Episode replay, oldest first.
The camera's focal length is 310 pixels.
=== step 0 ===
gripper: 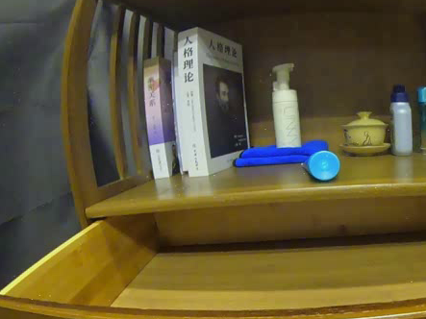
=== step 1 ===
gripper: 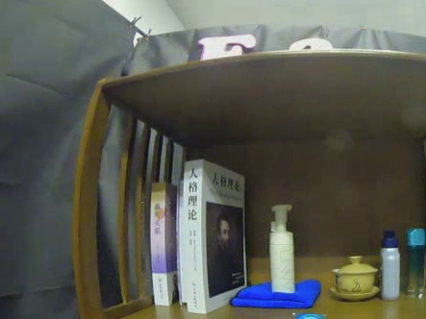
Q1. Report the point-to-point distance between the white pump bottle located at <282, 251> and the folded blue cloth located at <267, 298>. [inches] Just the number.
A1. 4.0

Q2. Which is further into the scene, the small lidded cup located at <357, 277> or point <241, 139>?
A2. point <241, 139>

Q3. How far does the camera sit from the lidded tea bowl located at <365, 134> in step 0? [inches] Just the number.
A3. 18.2

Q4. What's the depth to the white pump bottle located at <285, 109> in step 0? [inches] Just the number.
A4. 20.4

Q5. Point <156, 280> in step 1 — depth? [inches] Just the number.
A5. 19.7

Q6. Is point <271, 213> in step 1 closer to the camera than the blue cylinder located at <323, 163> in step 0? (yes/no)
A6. no

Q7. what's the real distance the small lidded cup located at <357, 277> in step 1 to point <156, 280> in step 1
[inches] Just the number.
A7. 13.5

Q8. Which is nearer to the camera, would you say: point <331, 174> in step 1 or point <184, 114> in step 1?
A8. point <184, 114> in step 1

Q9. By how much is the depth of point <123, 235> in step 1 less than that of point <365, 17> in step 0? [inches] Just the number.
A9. 3.6

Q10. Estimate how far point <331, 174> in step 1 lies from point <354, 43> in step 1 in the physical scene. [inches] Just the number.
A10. 35.8

